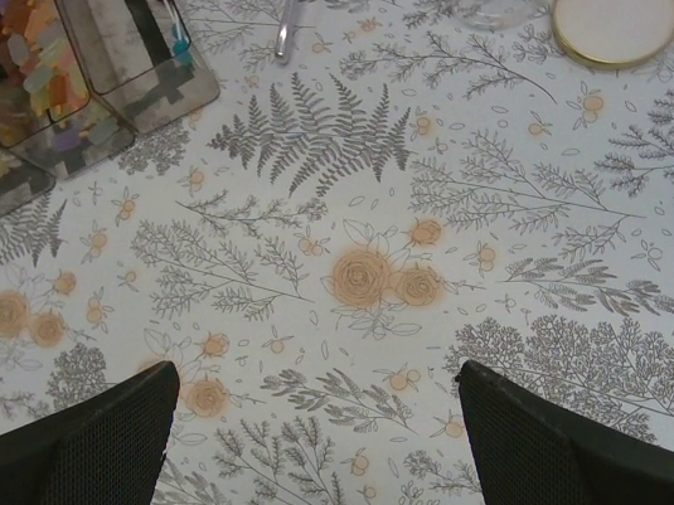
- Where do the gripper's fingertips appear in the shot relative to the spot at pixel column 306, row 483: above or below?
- In the shot, the gripper's fingertips are above the spot at pixel column 306, row 483.
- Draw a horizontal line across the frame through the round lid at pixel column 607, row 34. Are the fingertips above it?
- No.
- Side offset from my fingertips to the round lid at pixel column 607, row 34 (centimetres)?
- 20.1 centimetres to the right, roughly.
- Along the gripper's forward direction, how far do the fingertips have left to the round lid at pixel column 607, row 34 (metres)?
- Something like 0.288 metres.
